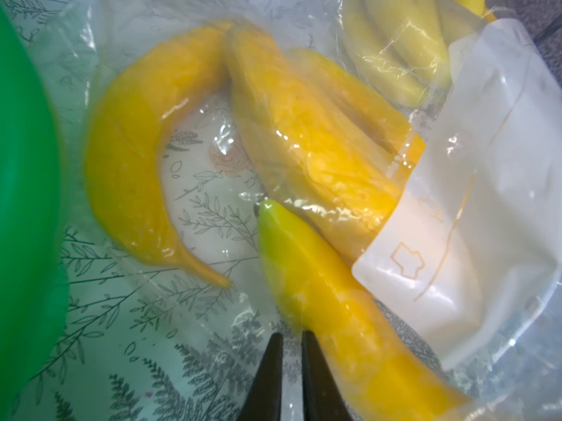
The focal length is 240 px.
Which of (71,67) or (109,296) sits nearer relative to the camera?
(109,296)

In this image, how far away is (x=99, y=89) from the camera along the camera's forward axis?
0.491 feet

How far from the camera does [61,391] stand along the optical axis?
0.097m

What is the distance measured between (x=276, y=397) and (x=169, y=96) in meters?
0.143

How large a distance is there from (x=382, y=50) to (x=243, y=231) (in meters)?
0.175

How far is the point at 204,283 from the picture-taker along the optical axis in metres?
0.125

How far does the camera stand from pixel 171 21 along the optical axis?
0.616 feet

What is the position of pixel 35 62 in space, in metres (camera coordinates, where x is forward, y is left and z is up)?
(0.146, 0.146, 0.082)

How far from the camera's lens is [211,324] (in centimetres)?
11.9

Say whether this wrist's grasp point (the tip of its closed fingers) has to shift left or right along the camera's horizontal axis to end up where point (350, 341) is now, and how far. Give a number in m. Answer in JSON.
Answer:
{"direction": "right", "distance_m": 0.024}

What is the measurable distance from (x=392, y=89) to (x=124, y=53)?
0.644 feet

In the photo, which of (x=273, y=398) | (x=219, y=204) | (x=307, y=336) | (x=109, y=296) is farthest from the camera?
(x=219, y=204)

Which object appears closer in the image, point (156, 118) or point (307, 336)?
point (307, 336)

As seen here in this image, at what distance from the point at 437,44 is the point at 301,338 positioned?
0.199 m

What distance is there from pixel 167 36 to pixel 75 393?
0.209 metres

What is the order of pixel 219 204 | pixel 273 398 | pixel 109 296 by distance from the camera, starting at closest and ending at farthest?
pixel 273 398 → pixel 109 296 → pixel 219 204

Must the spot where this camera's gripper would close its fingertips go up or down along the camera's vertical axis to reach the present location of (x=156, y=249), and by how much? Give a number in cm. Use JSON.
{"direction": "up", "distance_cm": 3.2}

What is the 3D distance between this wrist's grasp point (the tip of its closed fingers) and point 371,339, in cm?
3.2

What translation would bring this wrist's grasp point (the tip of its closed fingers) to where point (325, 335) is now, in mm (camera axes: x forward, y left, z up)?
(1, -15, 2)

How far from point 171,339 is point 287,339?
5.6 cm

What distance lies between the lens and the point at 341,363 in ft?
0.310

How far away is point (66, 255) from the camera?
114 millimetres

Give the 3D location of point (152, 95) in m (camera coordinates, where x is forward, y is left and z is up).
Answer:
(0.131, 0.069, 0.059)

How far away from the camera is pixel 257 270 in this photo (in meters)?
0.134

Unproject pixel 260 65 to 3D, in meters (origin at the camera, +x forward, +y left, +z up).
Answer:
(0.124, 0.011, 0.071)

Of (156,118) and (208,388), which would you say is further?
(156,118)

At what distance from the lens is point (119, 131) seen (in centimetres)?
12.2
